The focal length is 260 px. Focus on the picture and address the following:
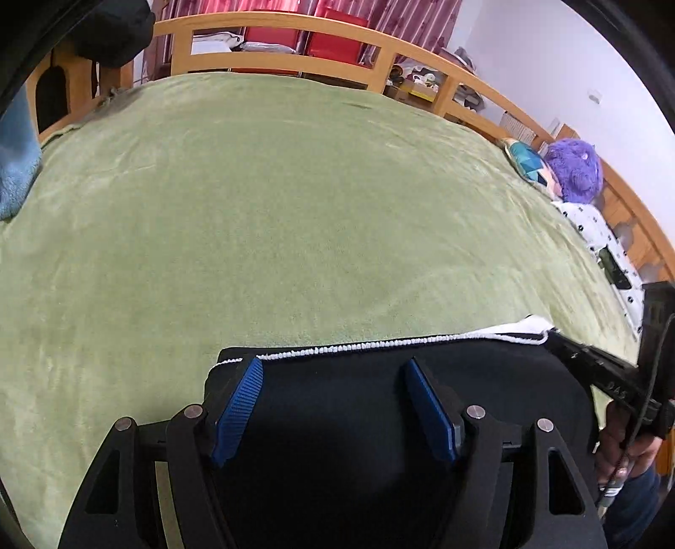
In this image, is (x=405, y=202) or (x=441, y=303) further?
(x=405, y=202)

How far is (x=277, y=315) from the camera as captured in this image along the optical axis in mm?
161

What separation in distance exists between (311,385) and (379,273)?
122 millimetres

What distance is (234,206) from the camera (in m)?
0.210

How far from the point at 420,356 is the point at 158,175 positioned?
299 mm

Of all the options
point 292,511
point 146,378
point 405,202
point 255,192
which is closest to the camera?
point 292,511

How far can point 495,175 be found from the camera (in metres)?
0.534

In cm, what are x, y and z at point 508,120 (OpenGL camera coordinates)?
(108.7, 107.1, -105.3)

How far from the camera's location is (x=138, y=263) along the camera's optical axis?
0.153 m

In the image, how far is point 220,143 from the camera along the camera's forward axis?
10.83 inches

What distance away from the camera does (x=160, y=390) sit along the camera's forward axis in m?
0.114

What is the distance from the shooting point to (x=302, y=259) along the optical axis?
0.193 m

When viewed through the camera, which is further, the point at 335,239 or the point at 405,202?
the point at 405,202

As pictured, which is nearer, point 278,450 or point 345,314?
point 278,450

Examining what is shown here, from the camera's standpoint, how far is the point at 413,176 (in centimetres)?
34.4

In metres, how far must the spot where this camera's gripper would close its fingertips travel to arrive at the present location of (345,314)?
0.050

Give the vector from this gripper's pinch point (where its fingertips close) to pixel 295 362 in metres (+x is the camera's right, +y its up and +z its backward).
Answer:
(-0.017, 0.004, 0.019)

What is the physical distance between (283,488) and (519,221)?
0.549 meters

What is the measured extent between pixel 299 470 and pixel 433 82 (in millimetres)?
1965

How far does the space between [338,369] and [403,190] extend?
269 mm

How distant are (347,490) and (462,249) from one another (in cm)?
26.4

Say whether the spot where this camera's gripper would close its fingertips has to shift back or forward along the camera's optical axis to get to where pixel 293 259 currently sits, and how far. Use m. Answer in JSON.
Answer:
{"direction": "forward", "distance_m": 0.061}

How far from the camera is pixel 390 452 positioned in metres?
0.092

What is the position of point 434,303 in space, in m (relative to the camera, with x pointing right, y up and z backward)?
(0.083, -0.008, -0.202)

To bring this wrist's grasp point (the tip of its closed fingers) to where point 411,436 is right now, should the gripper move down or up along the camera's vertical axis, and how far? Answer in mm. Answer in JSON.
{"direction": "down", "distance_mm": 27}

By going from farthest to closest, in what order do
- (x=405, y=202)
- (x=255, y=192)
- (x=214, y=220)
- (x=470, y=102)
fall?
(x=470, y=102) > (x=405, y=202) > (x=255, y=192) > (x=214, y=220)

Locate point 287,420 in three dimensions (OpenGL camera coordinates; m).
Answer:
(-0.019, -0.053, -0.097)
